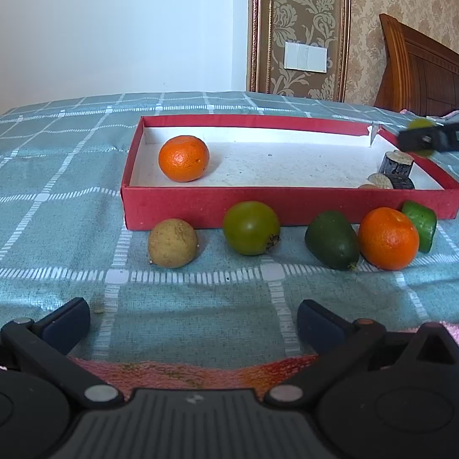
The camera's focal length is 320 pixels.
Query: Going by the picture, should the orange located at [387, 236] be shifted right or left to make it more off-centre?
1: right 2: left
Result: 1
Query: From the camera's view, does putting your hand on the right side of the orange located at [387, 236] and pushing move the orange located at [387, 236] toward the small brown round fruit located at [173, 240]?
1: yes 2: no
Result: 1
